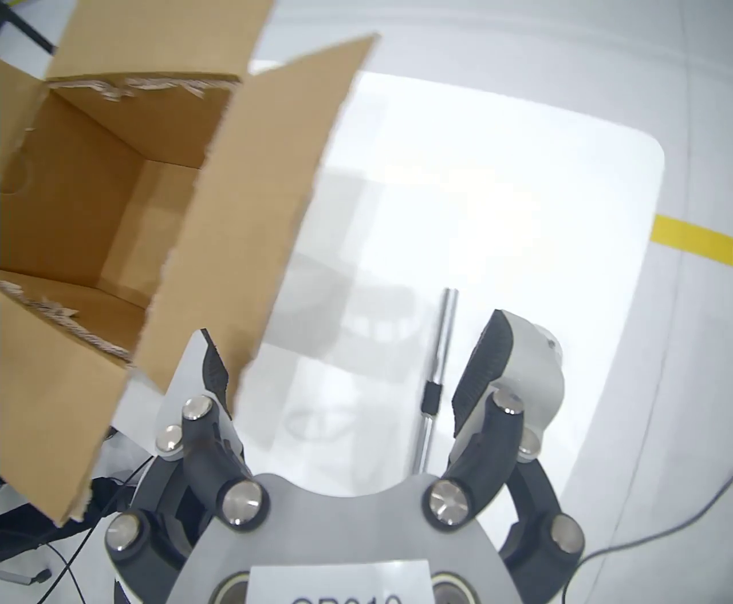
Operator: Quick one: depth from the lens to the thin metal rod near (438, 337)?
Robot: 11.9 in
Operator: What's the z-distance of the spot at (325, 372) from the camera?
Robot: 12.7 in
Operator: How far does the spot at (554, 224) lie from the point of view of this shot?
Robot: 11.7 in
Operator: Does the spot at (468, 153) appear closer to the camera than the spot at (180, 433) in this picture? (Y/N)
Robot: N
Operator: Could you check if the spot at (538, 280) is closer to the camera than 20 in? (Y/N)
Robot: Y
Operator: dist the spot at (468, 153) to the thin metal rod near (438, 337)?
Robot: 8.8 in
